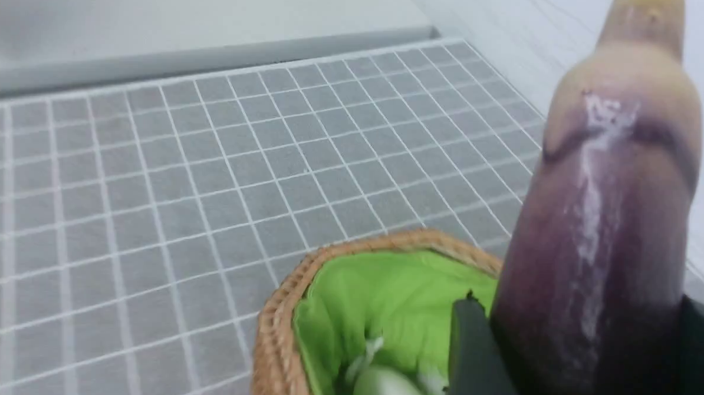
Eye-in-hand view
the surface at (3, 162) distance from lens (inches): 22
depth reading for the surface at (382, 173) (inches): 23
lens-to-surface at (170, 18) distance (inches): 30
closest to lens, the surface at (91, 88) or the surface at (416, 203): surface at (416, 203)
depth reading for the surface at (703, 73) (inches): 19
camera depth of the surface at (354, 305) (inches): 14
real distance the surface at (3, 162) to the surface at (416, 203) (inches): 17
